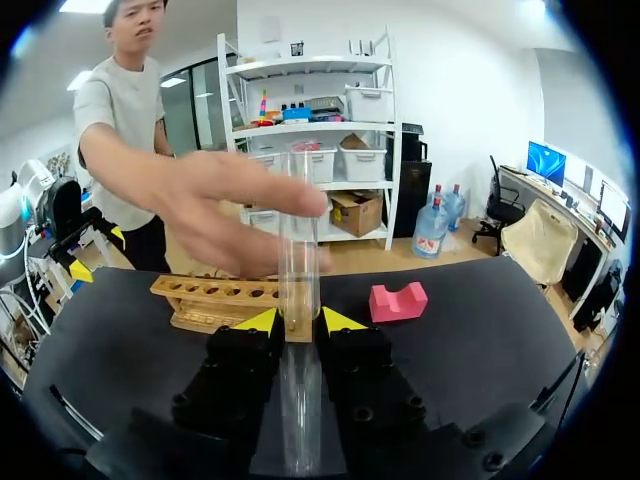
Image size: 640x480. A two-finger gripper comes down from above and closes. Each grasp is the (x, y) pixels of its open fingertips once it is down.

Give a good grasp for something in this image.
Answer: [[392, 288], [421, 326]]

